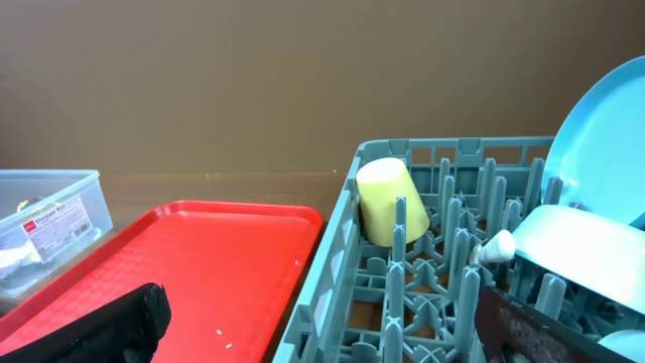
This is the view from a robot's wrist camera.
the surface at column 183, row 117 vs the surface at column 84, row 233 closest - the surface at column 84, row 233
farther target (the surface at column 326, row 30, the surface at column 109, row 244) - the surface at column 326, row 30
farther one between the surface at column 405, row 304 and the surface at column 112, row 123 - the surface at column 112, row 123
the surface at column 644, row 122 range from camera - 0.310m
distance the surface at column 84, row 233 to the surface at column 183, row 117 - 0.299m
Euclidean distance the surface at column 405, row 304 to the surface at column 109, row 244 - 0.413m
